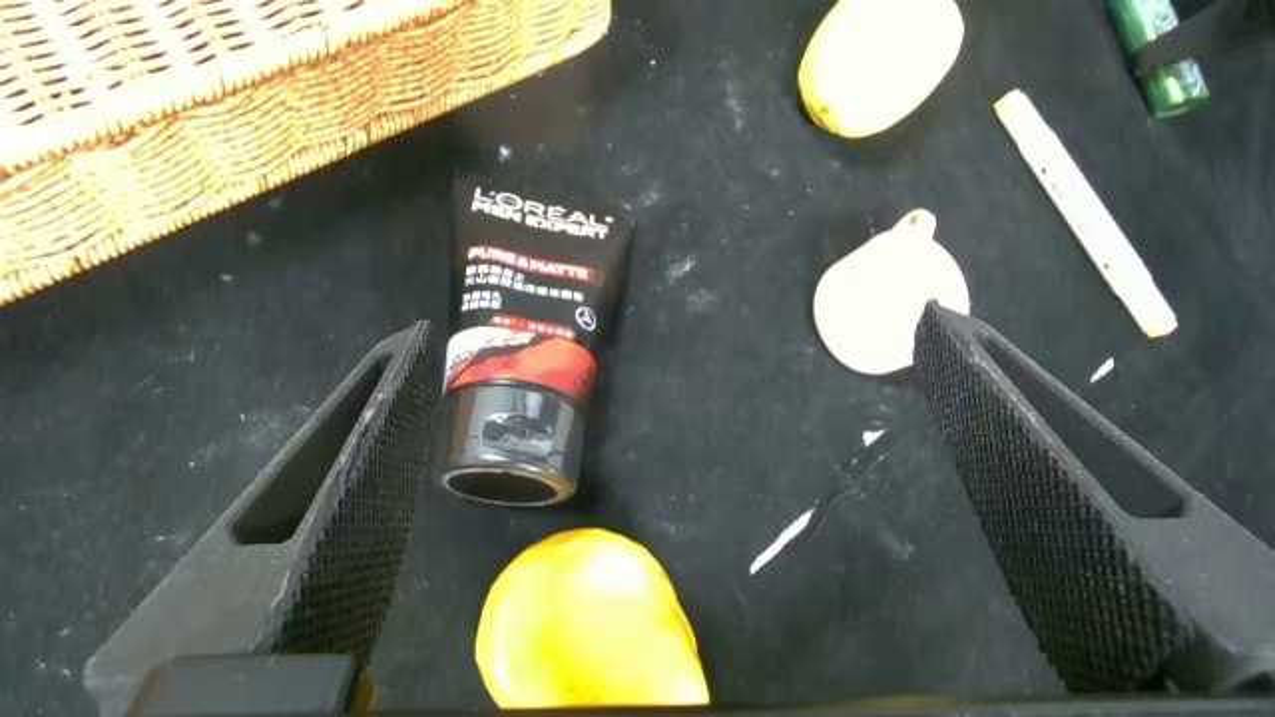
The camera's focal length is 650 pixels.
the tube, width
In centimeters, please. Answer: About 5.0 cm.
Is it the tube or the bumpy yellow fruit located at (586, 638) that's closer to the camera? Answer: the bumpy yellow fruit
